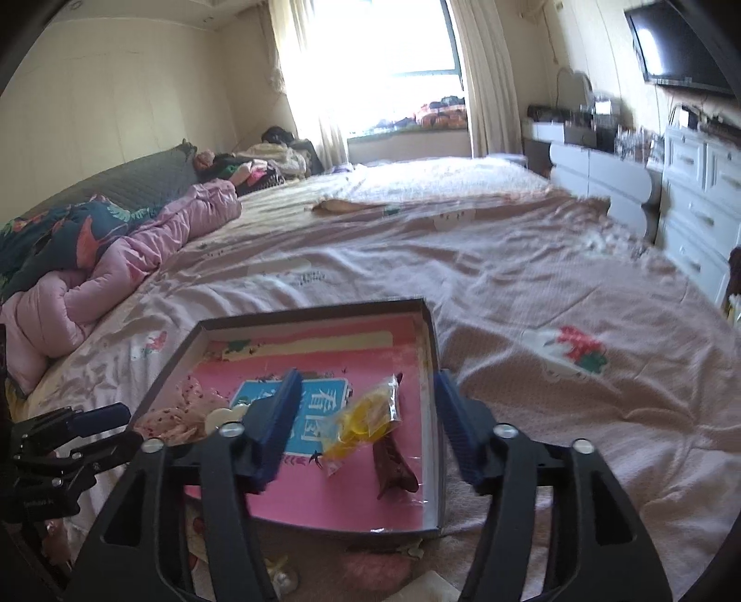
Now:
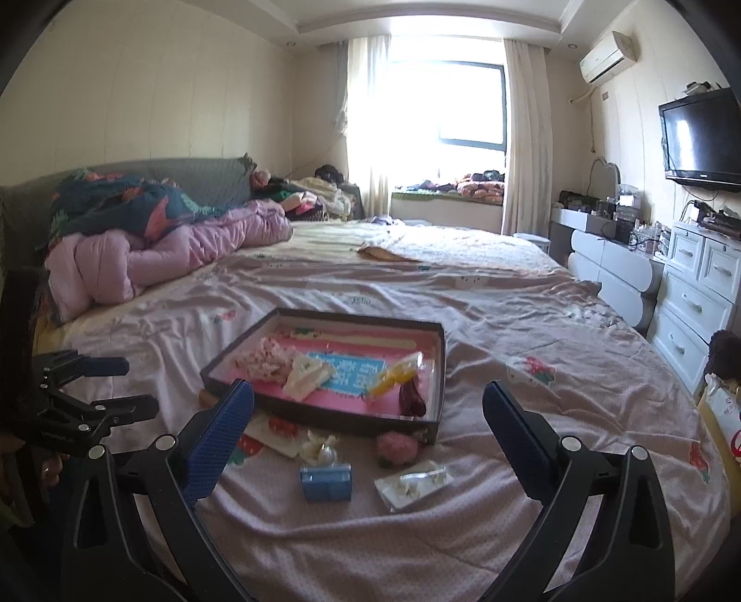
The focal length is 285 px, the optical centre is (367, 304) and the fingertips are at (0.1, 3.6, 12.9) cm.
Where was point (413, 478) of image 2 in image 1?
out of view
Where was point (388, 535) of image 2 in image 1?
out of view
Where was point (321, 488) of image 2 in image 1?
out of view
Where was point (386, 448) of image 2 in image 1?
[353, 581]
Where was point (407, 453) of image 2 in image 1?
[391, 583]
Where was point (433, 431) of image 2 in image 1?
[432, 539]
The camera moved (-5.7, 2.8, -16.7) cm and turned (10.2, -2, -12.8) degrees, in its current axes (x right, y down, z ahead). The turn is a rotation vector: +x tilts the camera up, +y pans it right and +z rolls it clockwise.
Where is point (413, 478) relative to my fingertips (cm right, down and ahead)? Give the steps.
In image 1: out of view, so can't triangulate
Estimated depth ~ 21.6 cm
Right of the camera ~ 4.1 cm
Down from the camera ~ 15.4 cm
From the fingertips = (right, down, depth) - fingertips = (4.1, 15.4, 21.6) - (0.1, 3.6, 12.9) = (4.0, 11.8, 8.7) cm
Between the fingers? no
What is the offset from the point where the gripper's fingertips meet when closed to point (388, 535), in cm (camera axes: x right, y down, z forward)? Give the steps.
In image 1: out of view, so can't triangulate
Estimated depth ~ 16.6 cm
Right of the camera ~ 1.6 cm
Down from the camera ~ 17.8 cm
From the fingertips = (right, down, depth) - fingertips = (1.6, 17.8, 16.6) - (0.1, 3.6, 12.9) = (1.5, 14.2, 3.7) cm
Between the fingers? no
